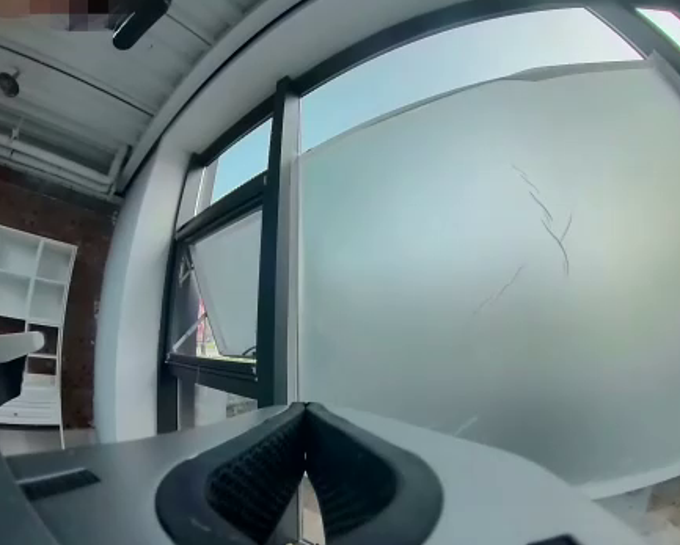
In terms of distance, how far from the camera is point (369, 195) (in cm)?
77.2

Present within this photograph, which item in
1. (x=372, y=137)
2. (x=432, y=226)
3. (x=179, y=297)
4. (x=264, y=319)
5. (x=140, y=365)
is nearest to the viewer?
(x=432, y=226)

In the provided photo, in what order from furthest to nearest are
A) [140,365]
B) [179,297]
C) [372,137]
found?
[179,297]
[140,365]
[372,137]

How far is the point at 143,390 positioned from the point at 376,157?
1.584 metres

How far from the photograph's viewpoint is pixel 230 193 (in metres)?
1.056

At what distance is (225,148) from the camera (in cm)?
139.3

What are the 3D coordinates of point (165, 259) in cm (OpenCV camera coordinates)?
(-105.3, -9.0, 120.5)

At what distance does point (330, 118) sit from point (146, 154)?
1604 millimetres

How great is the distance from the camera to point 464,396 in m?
0.508

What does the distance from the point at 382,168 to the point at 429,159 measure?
15.6 centimetres

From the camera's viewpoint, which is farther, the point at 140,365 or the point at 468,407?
the point at 140,365

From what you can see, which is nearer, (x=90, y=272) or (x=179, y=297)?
(x=179, y=297)

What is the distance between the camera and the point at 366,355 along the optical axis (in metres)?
0.655

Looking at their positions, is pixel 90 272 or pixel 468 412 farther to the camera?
pixel 90 272

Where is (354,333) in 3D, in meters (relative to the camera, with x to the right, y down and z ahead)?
(0.044, 0.182, 0.689)

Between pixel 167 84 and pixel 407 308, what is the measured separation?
2030mm

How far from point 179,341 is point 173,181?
3.505 feet

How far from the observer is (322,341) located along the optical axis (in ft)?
2.405

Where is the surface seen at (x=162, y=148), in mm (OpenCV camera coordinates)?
(-1184, -880, 1253)

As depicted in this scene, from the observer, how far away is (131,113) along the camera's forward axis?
1229 mm

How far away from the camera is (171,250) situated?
125.0 cm

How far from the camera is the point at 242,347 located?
0.923 m

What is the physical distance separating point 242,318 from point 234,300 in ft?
0.349
